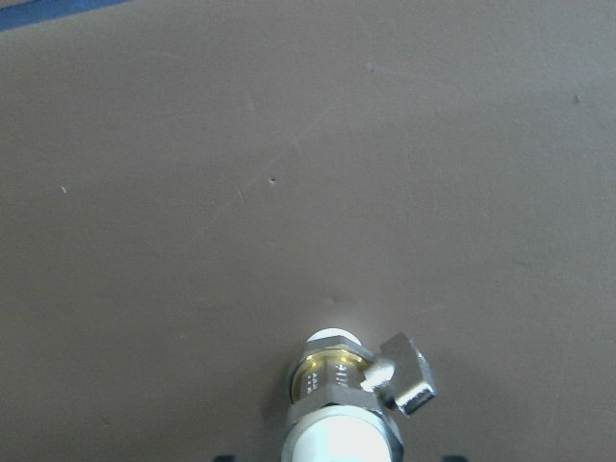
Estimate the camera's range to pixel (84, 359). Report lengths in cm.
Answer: 23
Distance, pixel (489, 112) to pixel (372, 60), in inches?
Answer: 2
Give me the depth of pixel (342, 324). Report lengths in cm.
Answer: 22
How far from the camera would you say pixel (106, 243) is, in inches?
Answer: 9
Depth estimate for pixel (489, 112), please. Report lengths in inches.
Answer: 8
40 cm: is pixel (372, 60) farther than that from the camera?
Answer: no
